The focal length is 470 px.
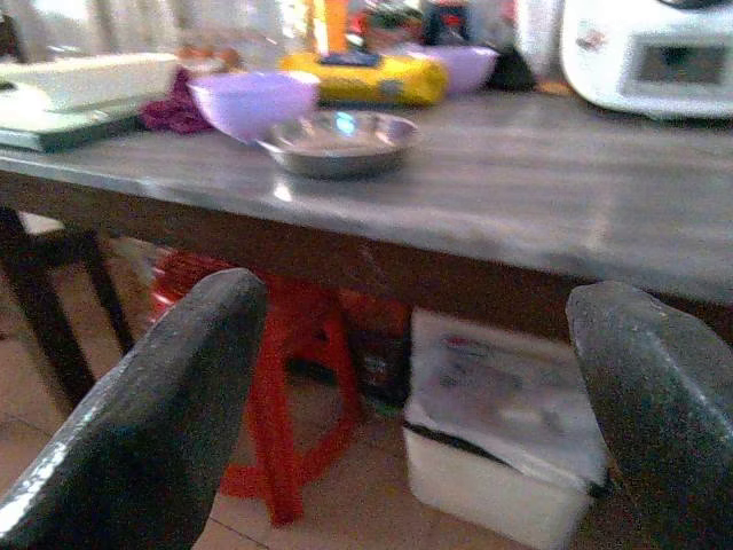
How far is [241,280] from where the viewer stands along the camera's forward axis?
93mm

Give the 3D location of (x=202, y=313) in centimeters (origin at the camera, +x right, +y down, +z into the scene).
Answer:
(-2.7, 0.8, 7.7)

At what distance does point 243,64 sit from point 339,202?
2.524 feet

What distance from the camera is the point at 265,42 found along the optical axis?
99.4 centimetres

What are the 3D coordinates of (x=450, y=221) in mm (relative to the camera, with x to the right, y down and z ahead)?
(61, -33, 337)

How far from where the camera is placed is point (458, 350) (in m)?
0.89

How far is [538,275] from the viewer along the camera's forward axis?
1.029ft

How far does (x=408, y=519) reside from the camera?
87.7 cm

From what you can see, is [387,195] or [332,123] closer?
[387,195]

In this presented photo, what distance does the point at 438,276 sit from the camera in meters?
0.36

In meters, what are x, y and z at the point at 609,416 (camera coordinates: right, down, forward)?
(0.044, 0.027, 0.084)

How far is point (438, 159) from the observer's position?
460mm

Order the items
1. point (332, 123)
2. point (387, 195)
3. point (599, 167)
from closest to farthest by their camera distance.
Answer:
point (387, 195) → point (599, 167) → point (332, 123)

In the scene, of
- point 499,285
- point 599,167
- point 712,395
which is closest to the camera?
point 712,395

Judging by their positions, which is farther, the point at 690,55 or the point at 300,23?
the point at 300,23

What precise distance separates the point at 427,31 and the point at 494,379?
0.64 m

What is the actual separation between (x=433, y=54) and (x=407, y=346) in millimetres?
583

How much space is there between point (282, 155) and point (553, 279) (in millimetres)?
248

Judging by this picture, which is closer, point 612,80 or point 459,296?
point 459,296

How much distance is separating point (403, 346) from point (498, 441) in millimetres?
345

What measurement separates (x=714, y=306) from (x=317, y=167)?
301mm

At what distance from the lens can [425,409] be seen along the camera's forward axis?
783mm

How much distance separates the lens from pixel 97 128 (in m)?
0.56
